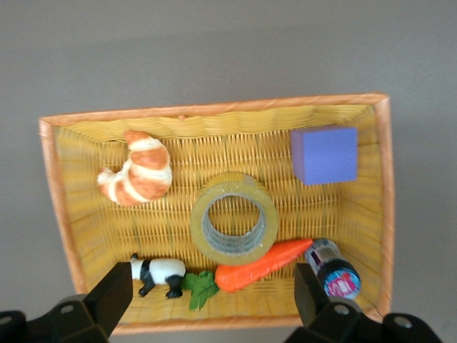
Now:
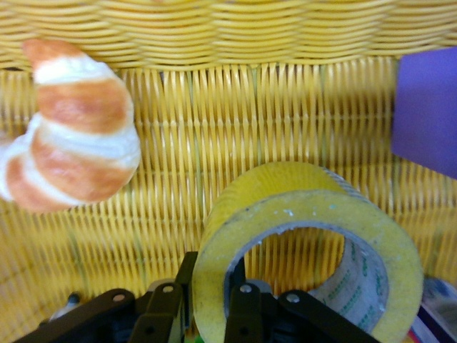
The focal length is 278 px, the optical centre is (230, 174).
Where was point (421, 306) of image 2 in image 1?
[314, 251]
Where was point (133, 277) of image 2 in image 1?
[166, 244]
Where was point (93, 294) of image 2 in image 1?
[143, 254]
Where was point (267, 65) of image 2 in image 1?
[230, 135]
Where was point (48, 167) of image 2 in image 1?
[137, 184]
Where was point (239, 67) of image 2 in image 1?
[217, 136]
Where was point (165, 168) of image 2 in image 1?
[183, 185]
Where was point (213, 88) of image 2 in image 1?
[205, 146]
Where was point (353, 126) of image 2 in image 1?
[273, 161]
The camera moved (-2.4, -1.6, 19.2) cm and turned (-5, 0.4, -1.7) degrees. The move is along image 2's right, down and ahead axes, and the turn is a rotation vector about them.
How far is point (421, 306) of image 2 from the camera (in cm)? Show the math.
In image 1: (314, 251)
Lens distortion: small
With the camera's turn undone = (314, 251) rotated by (5, -0.4, 1.7) degrees = (308, 228)
Parallax in x = 308 - 421 = -113 px
Pixels from centre = 308 - 230 = 78 px
Depth = (focal length * move right - pixels from centre * move ahead) / parallax = (278 * (-2.4) - 78 * 19.2) / (-113) = (-667.2 - 1497.6) / (-113) = -2164.8 / (-113) = 19.2 cm
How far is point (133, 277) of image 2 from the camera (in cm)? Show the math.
In image 1: (166, 244)
Lens distortion: small
With the camera's turn undone = (166, 244) rotated by (5, -0.4, 1.7) degrees = (163, 217)
Parallax in y = 217 - 277 = -60 px
Pixels from centre = 217 - 174 = 43 px
Depth = (focal length * move down - pixels from centre * move ahead) / parallax = (278 * (-1.6) - 43 * 19.2) / (-60) = (-444.8 - 825.6) / (-60) = -1270.4 / (-60) = 21.2 cm
